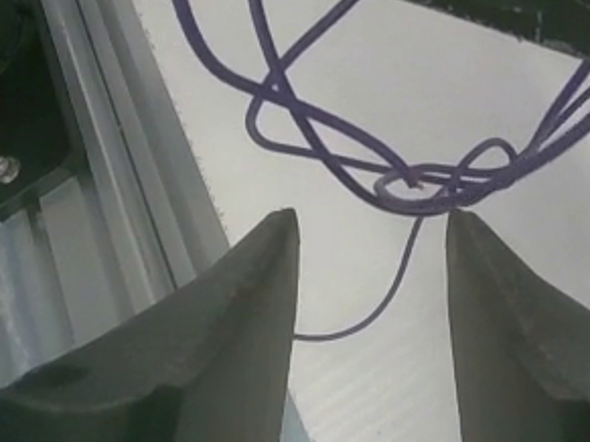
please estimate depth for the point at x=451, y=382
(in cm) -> 27.9
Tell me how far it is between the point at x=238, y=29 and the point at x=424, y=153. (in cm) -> 12.1
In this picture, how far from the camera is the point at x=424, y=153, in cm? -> 31.3
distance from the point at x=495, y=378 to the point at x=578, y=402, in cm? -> 3.1
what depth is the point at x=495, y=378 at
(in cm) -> 9.5
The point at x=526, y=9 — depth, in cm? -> 10.1
